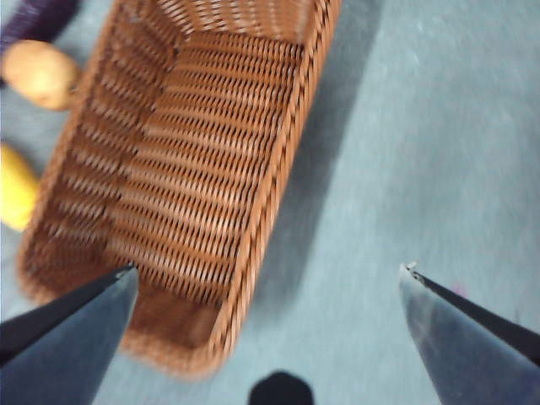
If this photo were printed as a transparency, would the potato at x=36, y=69 appear on the right or left when viewed face-up?
A: right B: left
Answer:
B
Annotating this image, I draw a line starting at the gripper and ending at the potato. Does it head right or left?
A: right B: left
Answer:
B
